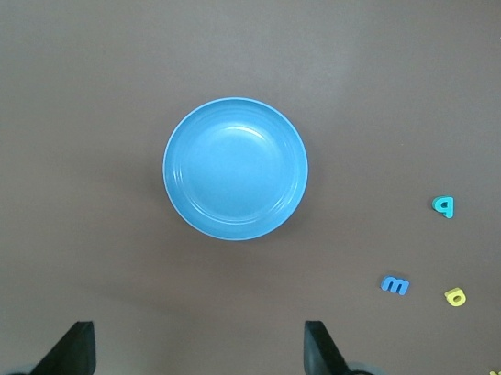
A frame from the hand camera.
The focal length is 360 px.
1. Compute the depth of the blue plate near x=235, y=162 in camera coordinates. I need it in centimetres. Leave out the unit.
49.9
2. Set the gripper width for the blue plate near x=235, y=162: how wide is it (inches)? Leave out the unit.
7.7
